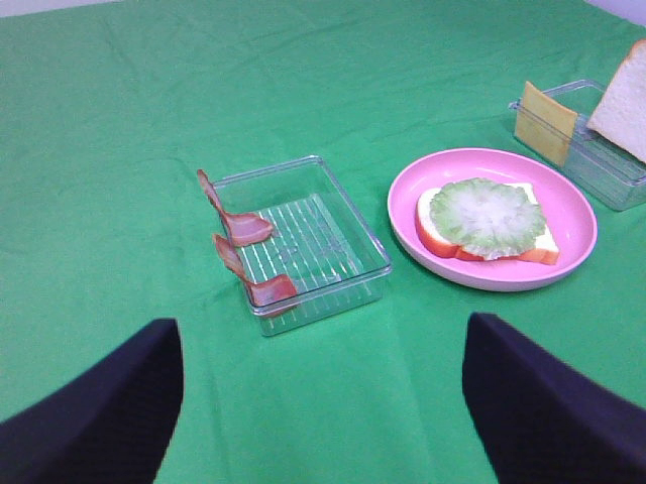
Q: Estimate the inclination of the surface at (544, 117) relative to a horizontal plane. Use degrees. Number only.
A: 88
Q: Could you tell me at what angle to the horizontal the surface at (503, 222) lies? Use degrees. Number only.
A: 3
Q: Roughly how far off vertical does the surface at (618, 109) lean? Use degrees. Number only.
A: 9
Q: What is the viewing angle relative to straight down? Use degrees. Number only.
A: 45
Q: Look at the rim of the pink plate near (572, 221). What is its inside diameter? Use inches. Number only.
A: 8
